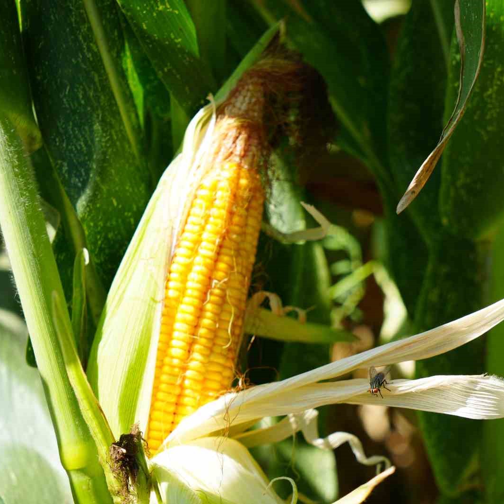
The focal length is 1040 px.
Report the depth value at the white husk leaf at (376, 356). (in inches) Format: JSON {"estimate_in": 18.0}
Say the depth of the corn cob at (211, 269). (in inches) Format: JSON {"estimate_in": 19.1}
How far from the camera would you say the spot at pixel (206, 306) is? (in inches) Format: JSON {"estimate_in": 19.0}
